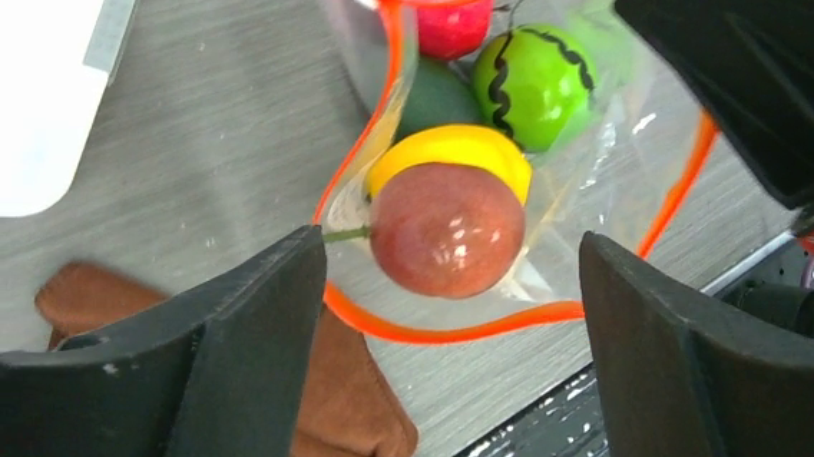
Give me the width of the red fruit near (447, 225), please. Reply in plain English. The red fruit near (447, 225) is roughly 0.060 m across.
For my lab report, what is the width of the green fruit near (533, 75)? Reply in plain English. Edge to edge, the green fruit near (533, 75) spans 0.073 m.
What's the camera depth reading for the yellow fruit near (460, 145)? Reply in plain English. The estimated depth of the yellow fruit near (460, 145) from the camera is 0.264 m.
